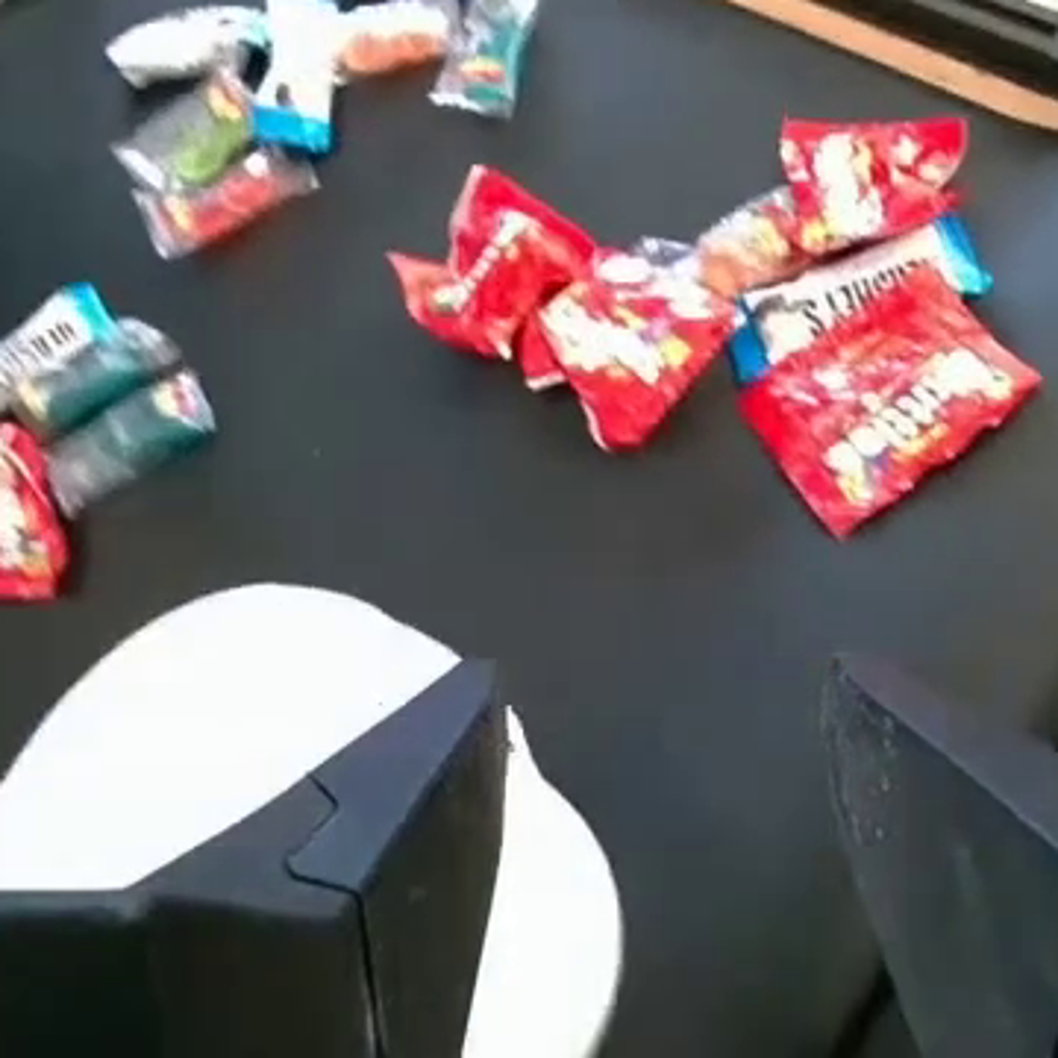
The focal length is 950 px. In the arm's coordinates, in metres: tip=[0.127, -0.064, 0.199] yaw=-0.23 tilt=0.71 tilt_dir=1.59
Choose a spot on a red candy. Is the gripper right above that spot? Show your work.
Red candy: at (874, 407)
Where the gripper would land: (759, 791)
Offset right in the image ≈ 0.045 m
Offset up in the image ≈ 0.124 m
Image right, in the arm's axes = (cos(yaw), sin(yaw)) = (cos(-0.23), sin(-0.23)) = (0.974, -0.228)
Image up, in the arm's axes = (-sin(yaw), cos(yaw)) = (0.228, 0.974)
Move = offset right · image right + offset up · image up = 0.045 · (0.974, -0.228) + 0.124 · (0.228, 0.974) = (0.072, 0.111) m
Goal = tip + move = (0.127, -0.064) + (0.072, 0.111) = (0.199, 0.047) m
Distance to move = √(0.072² + 0.111²) = 0.132 m
Lined up (within 0.02 m)? 0.132 ≥ 0.02, so no
